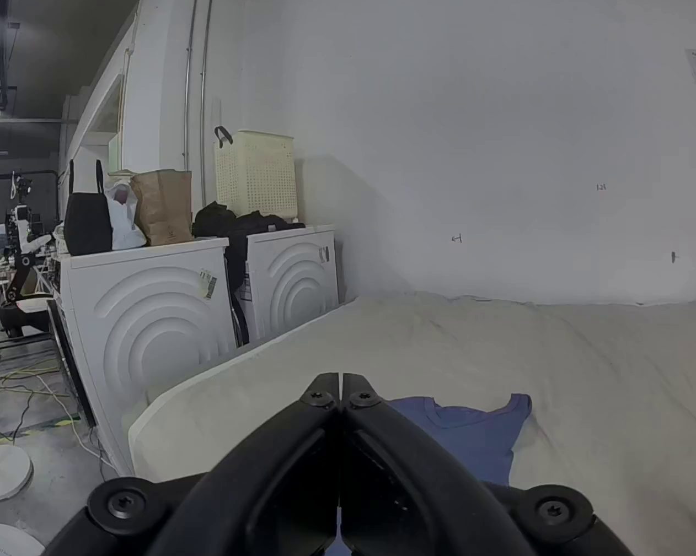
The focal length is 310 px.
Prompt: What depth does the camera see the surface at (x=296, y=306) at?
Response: Close to 1359 mm.

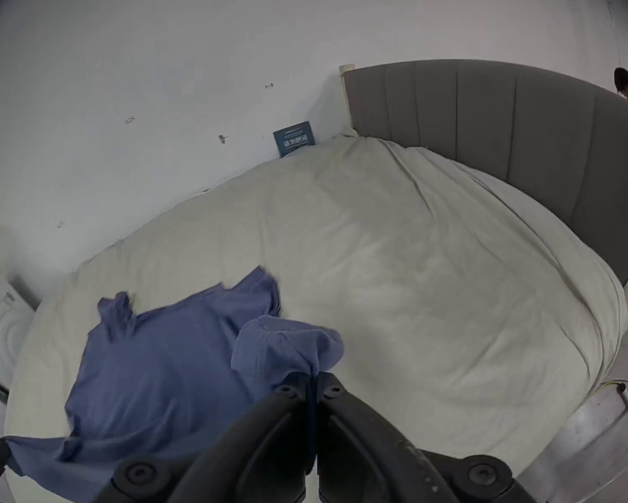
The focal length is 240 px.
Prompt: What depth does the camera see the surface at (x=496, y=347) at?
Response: Close to 230 mm.

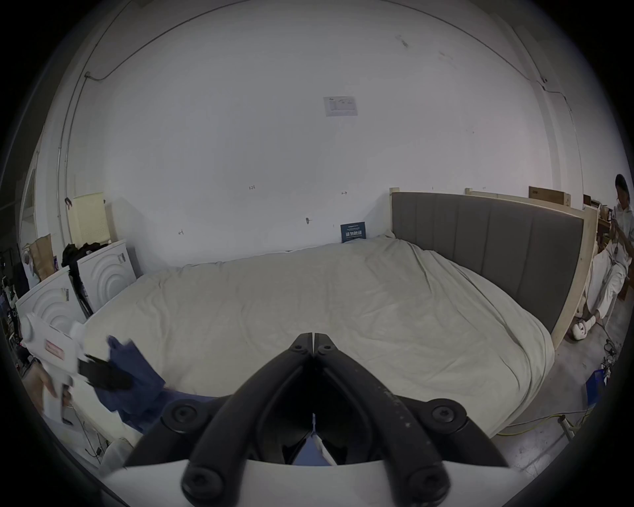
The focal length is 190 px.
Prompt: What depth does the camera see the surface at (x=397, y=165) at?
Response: Close to 1180 mm.

